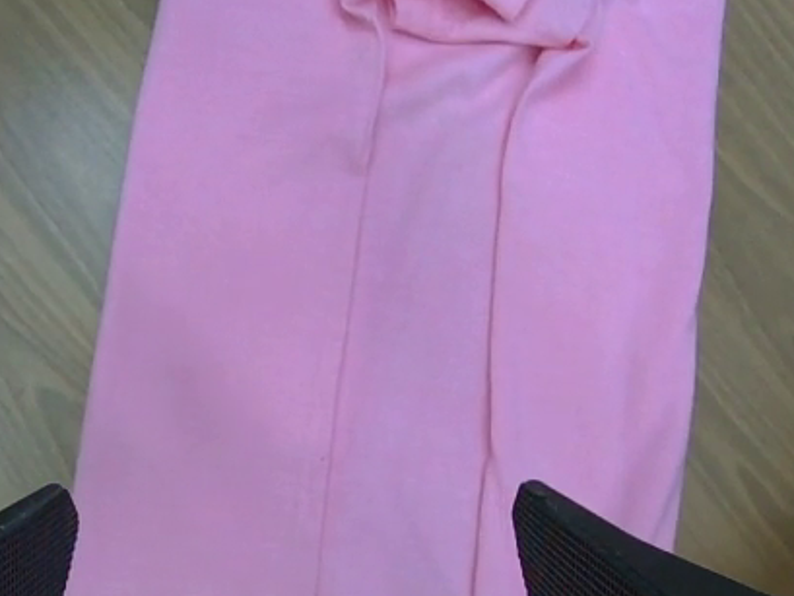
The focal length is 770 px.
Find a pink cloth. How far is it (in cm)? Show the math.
Pixel: (412, 231)
Edges: (96, 360), (686, 433)
Apparent span = √((686 - 96)² + (433 - 360)²) = 594 px
Physical span ≈ 24.8 cm
Distance from the camera = focal length × physical span / apparent span = 770 × 24.8 / 594 = 32.1 cm
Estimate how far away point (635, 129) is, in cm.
32.9
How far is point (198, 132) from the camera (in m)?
0.31
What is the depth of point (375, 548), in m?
0.31
